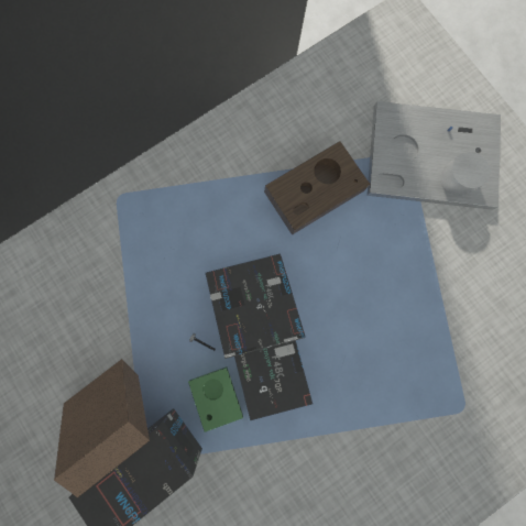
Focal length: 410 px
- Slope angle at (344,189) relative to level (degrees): 1
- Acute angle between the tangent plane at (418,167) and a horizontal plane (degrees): 0
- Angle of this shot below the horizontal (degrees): 81
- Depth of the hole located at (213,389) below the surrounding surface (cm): 0.7
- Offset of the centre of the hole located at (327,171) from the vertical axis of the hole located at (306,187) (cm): 3.6
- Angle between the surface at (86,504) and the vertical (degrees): 90
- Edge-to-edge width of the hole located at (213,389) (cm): 2.5
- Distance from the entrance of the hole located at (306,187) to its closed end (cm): 1.5
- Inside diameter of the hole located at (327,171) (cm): 3.6
